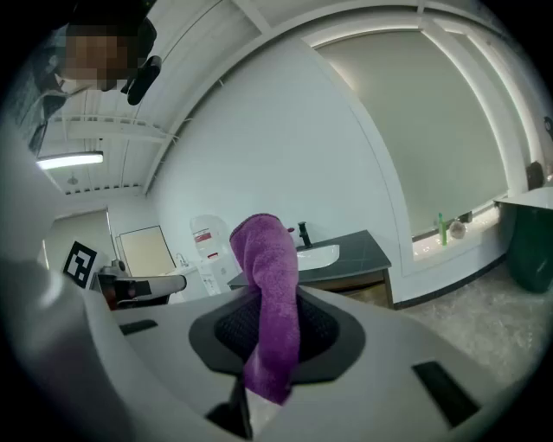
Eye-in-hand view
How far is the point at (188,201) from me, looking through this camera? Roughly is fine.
163cm
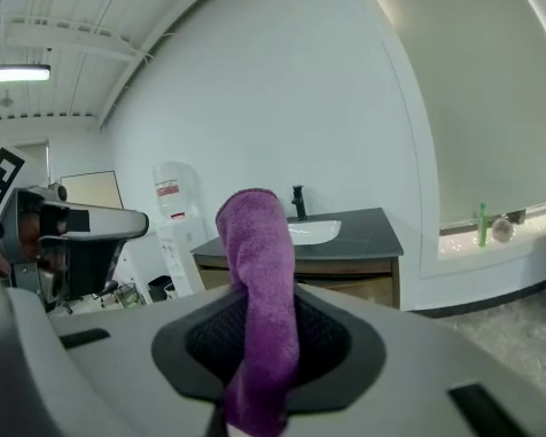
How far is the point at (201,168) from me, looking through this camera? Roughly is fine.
126cm
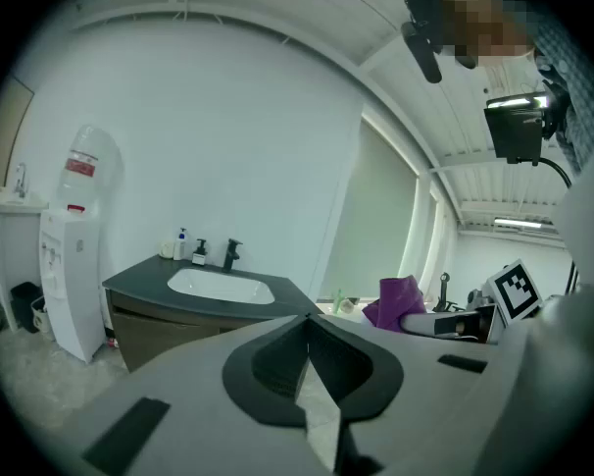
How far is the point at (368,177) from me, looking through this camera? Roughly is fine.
144cm
